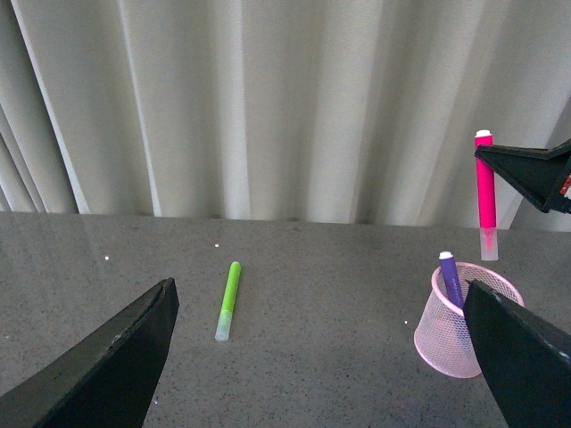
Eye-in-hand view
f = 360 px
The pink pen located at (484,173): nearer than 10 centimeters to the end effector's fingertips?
no
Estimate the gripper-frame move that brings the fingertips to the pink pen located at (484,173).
right 16.5 centimeters, down 5.0 centimeters, forward 20.8 centimeters
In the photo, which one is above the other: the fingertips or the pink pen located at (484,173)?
the pink pen located at (484,173)
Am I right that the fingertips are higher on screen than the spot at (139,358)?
yes
